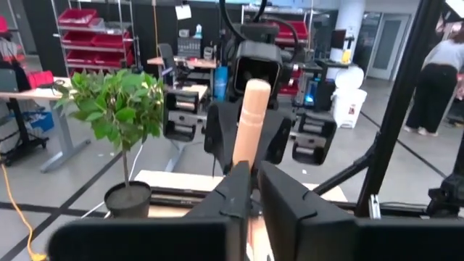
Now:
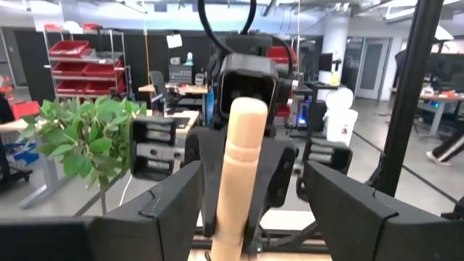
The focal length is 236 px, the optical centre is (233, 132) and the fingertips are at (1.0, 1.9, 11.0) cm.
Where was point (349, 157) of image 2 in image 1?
[333, 129]
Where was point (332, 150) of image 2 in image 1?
[322, 122]
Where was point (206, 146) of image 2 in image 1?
[224, 114]
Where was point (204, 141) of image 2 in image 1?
[222, 110]
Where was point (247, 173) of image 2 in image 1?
[255, 131]
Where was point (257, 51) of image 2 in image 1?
[266, 37]
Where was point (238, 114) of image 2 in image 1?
[250, 90]
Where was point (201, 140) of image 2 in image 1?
[220, 109]
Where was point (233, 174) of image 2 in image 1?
[245, 131]
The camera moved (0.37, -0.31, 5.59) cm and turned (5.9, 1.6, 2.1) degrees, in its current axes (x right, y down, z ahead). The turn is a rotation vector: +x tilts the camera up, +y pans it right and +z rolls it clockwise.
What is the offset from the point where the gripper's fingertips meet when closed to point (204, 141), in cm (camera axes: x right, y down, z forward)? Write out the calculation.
Same point in image 1: (222, 110)
Lens distortion: small, but the point shifts too little to triangulate reliably
Depth by eye ≈ 17.5 cm
Right of the camera = (x - centre x) * depth / focal length = (204 - 233) * 17.5 / 236 = -2.2 cm
Down from the camera = (y - centre y) * depth / focal length = (141 - 132) * 17.5 / 236 = 0.7 cm
From the fingertips = (right, down, depth) - fingertips = (-2.2, 0.7, 17.5) - (1.0, 1.9, 11.0) = (-3.2, -1.2, 6.5) cm
Between the fingers? no
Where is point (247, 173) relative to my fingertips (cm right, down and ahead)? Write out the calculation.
Same point in image 1: (255, 131)
Lens distortion: small, but the point shifts too little to triangulate reliably
Depth by eye ≈ 11.0 cm
Right of the camera = (x - centre x) * depth / focal length = (247 - 233) * 11.0 / 236 = 0.7 cm
Down from the camera = (y - centre y) * depth / focal length = (173 - 132) * 11.0 / 236 = 1.9 cm
From the fingertips = (right, down, depth) - fingertips = (0.7, 1.9, 11.0) - (1.0, 1.9, 11.0) = (-0.3, 0.0, 0.0) cm
Between the fingers? yes
